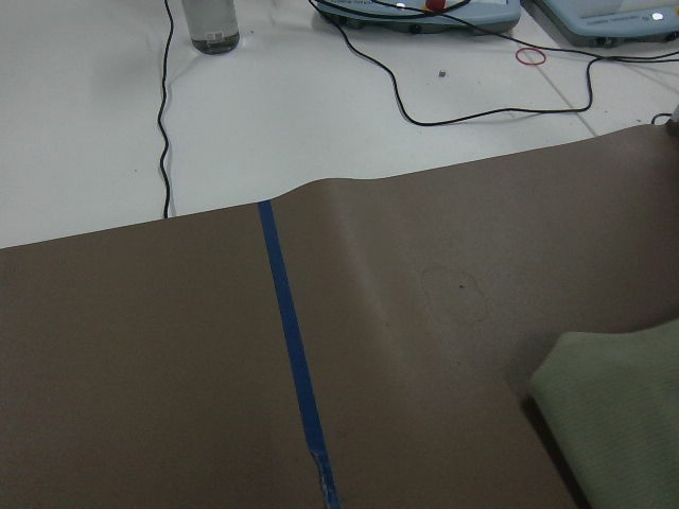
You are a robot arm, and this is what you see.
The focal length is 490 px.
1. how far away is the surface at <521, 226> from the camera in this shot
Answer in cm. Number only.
37.5
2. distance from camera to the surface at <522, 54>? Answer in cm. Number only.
69.8
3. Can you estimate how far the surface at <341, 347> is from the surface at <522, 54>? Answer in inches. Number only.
22.7
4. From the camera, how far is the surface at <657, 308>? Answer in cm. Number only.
33.1
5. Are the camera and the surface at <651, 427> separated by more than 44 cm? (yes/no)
No
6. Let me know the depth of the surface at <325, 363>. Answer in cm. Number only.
31.0
